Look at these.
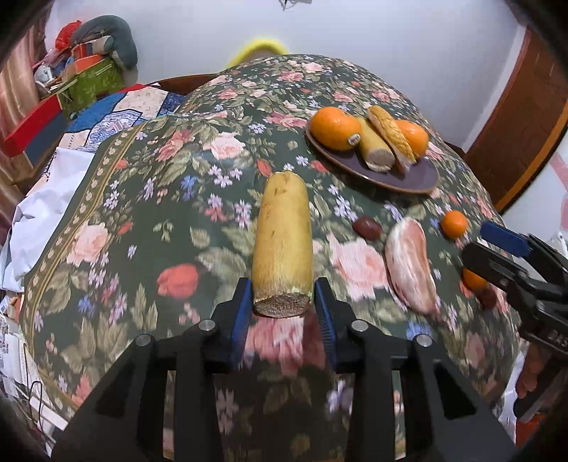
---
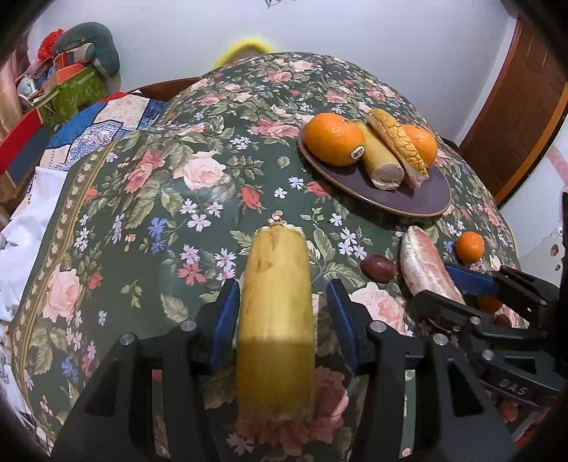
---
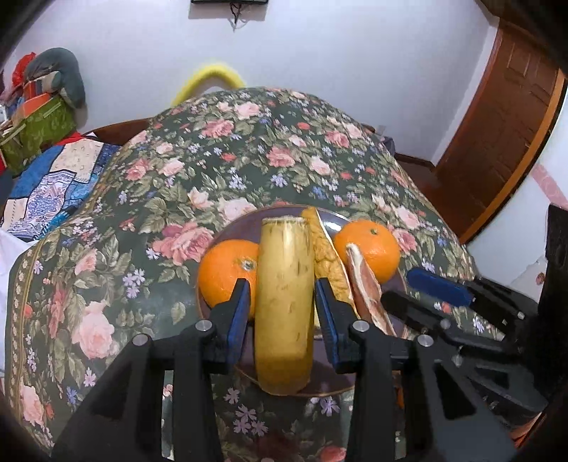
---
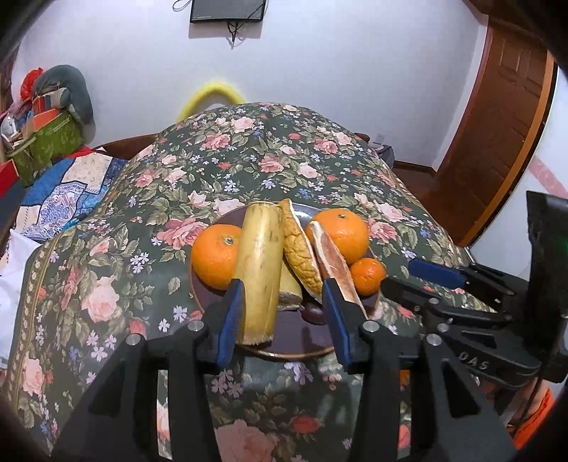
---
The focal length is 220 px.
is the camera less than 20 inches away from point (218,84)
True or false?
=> false
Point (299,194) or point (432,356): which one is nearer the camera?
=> point (432,356)
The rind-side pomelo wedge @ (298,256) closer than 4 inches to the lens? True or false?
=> false
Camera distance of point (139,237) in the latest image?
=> 8.3 inches
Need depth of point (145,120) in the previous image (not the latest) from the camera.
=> 21.9 inches
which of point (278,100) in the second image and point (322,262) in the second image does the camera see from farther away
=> point (278,100) in the second image
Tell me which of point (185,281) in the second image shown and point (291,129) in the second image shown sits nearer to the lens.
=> point (185,281) in the second image shown
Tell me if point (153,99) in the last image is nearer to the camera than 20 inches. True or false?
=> false
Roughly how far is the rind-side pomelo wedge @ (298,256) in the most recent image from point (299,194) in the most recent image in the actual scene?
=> 7.5 inches
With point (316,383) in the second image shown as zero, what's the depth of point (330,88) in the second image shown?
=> 11.5 inches
